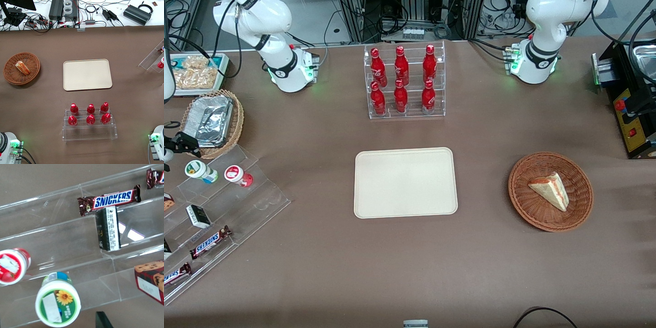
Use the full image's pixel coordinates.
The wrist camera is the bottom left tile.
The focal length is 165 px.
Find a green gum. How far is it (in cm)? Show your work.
Location: (58, 304)
Edge pixels: (36, 312), (76, 290)
Span in pixels = sqrt((76 - 36)^2 + (312 - 290)^2) = 46 px
True span ≈ 5.4 cm
Distance from the camera = focal length * true span / span in pixels = 165 * 5.4 / 46 = 19.4 cm
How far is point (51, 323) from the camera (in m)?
0.198
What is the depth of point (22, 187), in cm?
40.4
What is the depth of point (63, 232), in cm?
33.5
